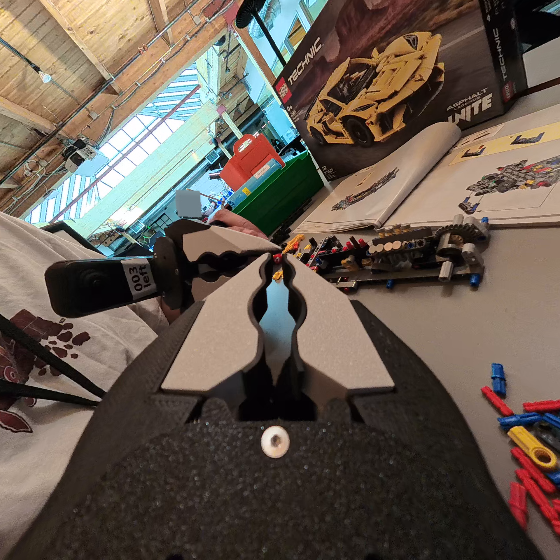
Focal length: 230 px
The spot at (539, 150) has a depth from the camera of 224 millimeters.
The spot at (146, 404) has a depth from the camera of 60 millimeters.
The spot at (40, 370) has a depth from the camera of 228 millimeters.
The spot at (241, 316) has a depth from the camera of 87 millimeters.
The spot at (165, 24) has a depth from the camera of 3648 millimeters.
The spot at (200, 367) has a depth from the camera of 69 millimeters.
